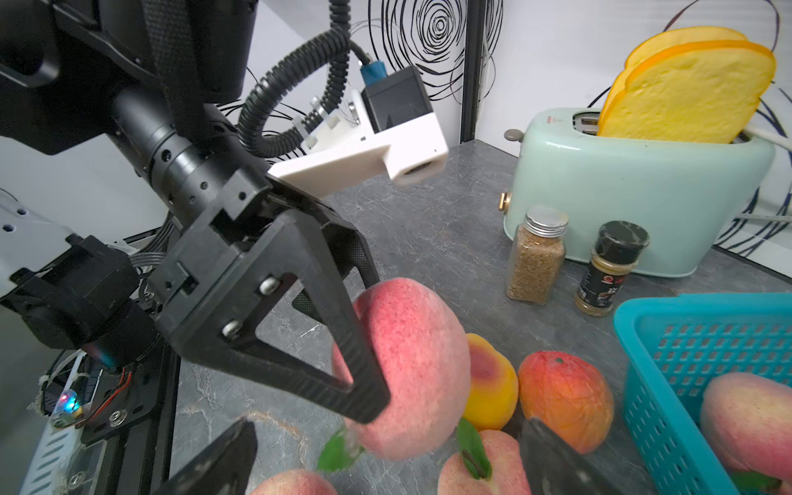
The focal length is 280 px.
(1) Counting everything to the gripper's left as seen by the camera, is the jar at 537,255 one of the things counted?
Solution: no
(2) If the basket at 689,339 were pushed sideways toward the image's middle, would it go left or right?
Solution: left
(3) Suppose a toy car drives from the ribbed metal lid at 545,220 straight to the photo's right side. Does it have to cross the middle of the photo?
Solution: no
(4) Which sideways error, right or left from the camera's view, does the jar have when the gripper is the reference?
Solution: right
